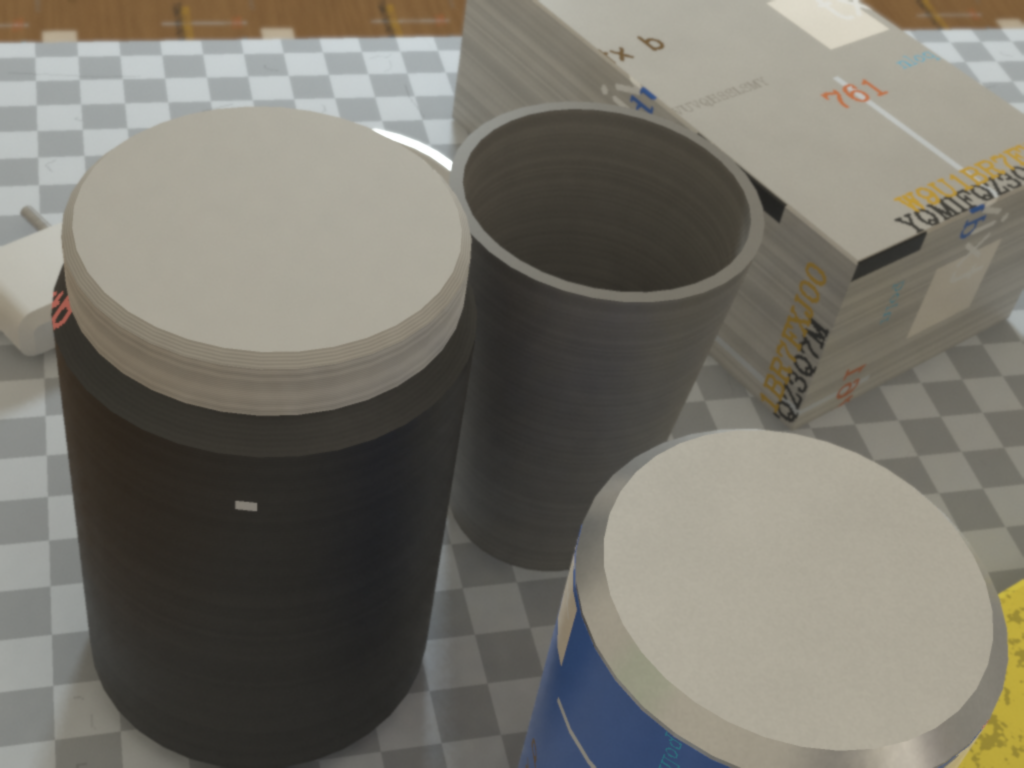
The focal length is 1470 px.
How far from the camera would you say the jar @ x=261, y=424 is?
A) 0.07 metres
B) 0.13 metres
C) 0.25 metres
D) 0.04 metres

C

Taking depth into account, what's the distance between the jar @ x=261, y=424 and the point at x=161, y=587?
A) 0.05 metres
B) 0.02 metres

A

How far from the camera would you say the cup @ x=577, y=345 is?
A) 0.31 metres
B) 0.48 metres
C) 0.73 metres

A

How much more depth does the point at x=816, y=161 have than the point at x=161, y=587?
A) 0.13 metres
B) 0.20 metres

A

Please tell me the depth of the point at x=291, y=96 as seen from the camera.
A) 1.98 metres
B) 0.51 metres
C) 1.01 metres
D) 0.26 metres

B

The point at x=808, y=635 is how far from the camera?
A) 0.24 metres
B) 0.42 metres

A

